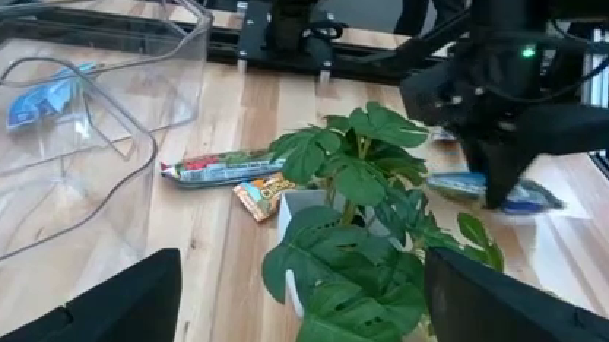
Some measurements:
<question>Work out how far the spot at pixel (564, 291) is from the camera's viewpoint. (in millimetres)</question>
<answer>391 mm</answer>
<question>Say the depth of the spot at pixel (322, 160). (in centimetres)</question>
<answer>27.0 cm</answer>
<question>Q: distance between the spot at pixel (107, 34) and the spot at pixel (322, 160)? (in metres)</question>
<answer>0.462 m</answer>
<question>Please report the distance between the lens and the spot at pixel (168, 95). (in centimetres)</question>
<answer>46.3 cm</answer>
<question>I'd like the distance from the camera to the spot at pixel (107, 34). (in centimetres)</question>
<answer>60.4 cm</answer>
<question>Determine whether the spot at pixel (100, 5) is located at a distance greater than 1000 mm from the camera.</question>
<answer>no</answer>
